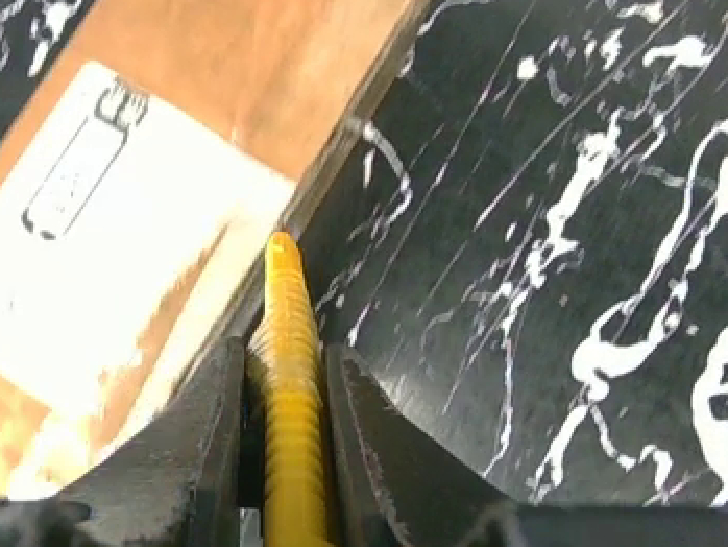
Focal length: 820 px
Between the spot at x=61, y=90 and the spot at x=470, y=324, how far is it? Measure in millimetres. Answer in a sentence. The spot at x=470, y=324 and the spot at x=61, y=90 sit about 148 millimetres from each other.
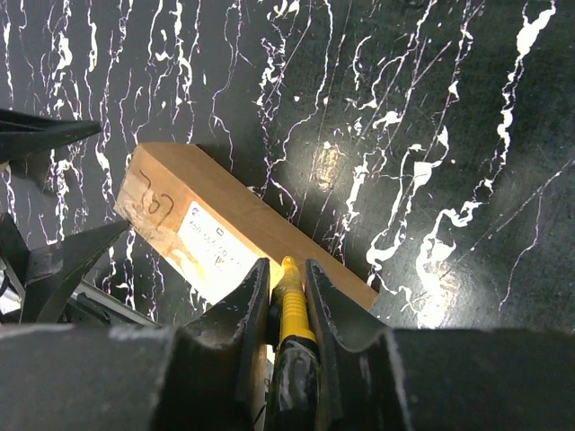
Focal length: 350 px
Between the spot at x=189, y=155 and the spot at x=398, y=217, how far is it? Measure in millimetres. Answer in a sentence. The spot at x=398, y=217 and the spot at x=189, y=155 sit about 194 millimetres from each other.
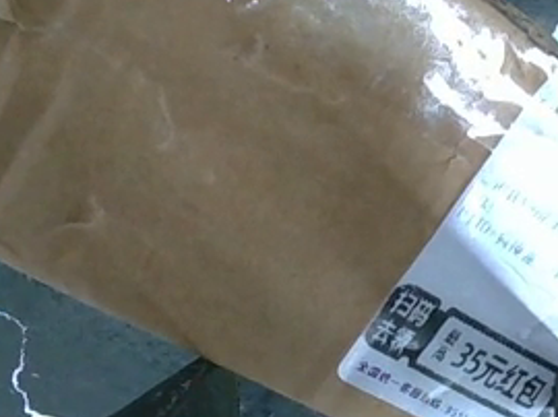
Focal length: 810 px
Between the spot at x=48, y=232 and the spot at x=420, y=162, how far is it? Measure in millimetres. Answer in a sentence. The spot at x=420, y=162 and the spot at x=48, y=232 sit about 56 millimetres from each other.
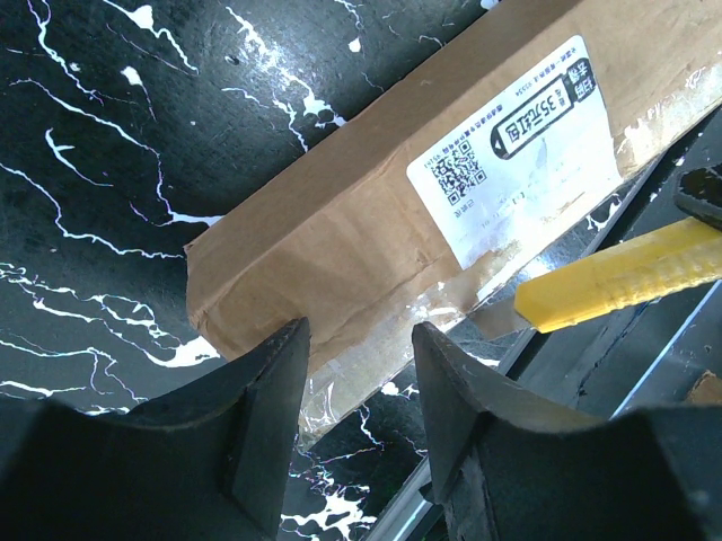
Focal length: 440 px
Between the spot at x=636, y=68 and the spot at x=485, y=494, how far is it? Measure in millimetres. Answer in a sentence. The spot at x=485, y=494 and the spot at x=636, y=68 sit about 160 millimetres from each other.
